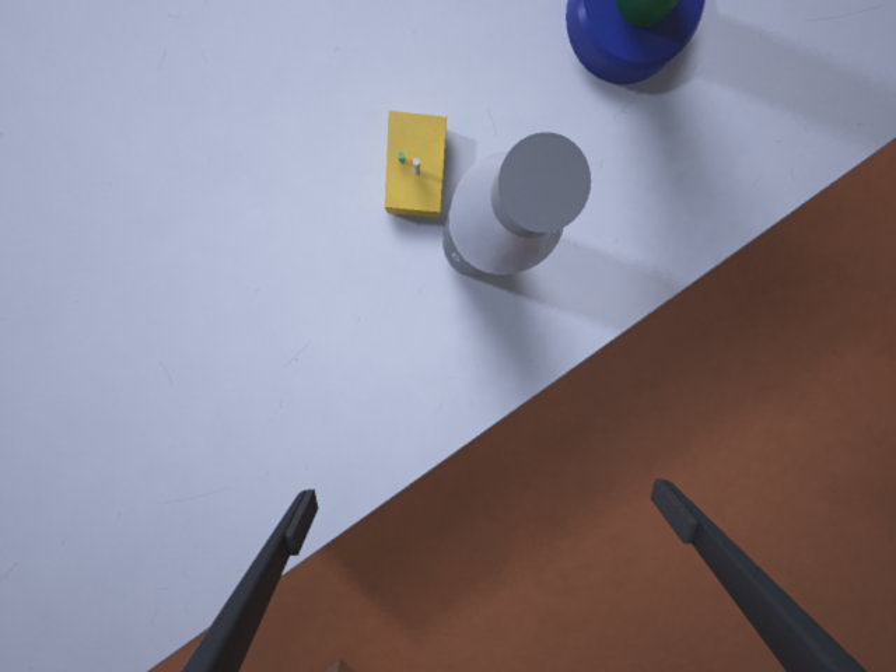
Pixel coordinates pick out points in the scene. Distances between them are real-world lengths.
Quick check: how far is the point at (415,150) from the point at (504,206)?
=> 15 cm
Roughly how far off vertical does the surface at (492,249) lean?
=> 24 deg
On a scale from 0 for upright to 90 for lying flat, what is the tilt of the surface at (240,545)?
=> 90 deg
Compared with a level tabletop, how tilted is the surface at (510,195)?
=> 0 deg
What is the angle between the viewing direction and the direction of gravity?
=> 10 deg
